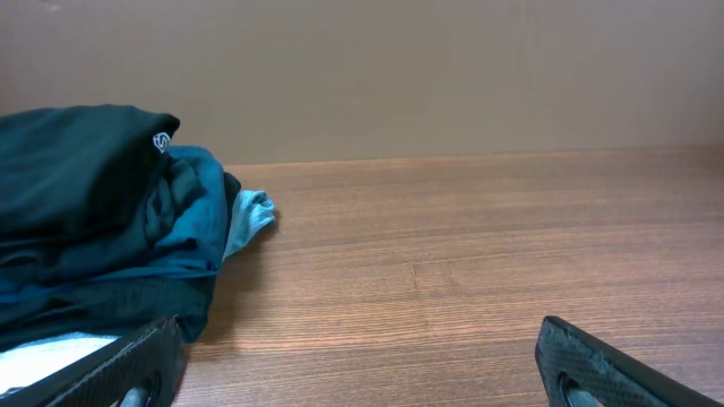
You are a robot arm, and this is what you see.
### Find the depth of the spot at column 665, row 217. (Unit: inches) Leave out the unit.
17.4

### quick check: the spot at column 69, row 133 or the spot at column 45, row 317 closer to cam?
spot at column 45, row 317

### If I drew a straight line from the spot at column 377, row 240 to the spot at column 615, row 179, how long would it be, in inches? Leave out the unit.
15.0

### Measure how far the spot at column 69, row 133 and the spot at column 665, row 217 are from each other. (Unit: inches) Leave out the unit.
25.2

### Compute the depth of the spot at column 60, row 256 in camera coordinates. (Unit: inches) Leave out the unit.
10.0

### Tell me how far into the scene the spot at column 377, row 240 sits, measured from the camera. (Unit: inches) Leave out the unit.
16.4

### Find the distance between the spot at column 514, row 104 and the camera. (Unit: inches) Leave out the unit.
22.8

### I'd like to know the distance between the spot at column 60, row 256 and the spot at column 514, row 104. (Unit: inches) Leave out the unit.
23.2

